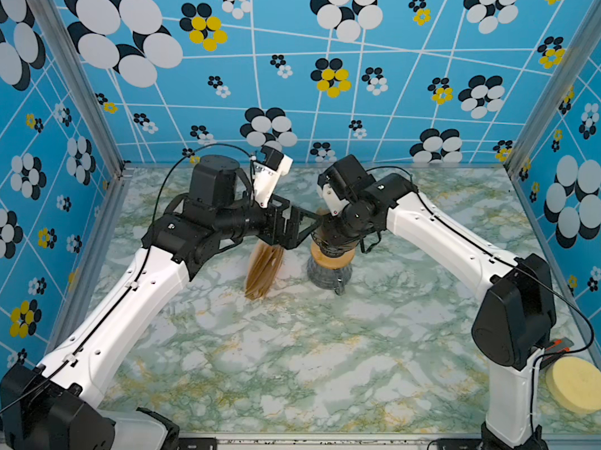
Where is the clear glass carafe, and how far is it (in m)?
(337, 279), 0.901 m
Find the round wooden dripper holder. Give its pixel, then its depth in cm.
(332, 263), 90.4 cm
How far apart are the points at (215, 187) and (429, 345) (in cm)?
61.9
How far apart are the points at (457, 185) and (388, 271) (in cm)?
37.1
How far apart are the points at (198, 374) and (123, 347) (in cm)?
43.8
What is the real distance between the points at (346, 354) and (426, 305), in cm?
22.2
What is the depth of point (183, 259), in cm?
51.1
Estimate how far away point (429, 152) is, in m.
1.244
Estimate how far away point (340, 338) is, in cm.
90.2
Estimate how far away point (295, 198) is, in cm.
115.4
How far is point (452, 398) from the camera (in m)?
0.823
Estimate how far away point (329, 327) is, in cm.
91.6
